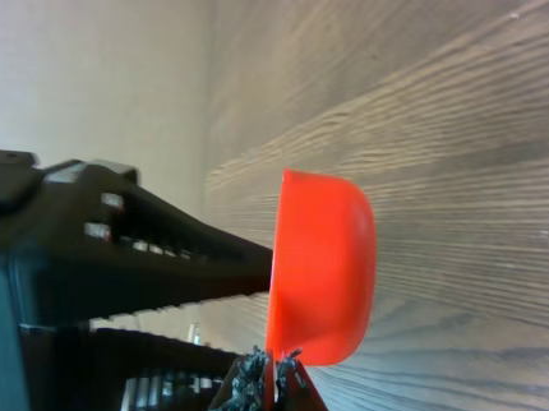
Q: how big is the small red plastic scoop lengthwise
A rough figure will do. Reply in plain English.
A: I'd say 6 cm.
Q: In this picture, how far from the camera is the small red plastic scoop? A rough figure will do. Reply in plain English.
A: I'd say 11 cm.
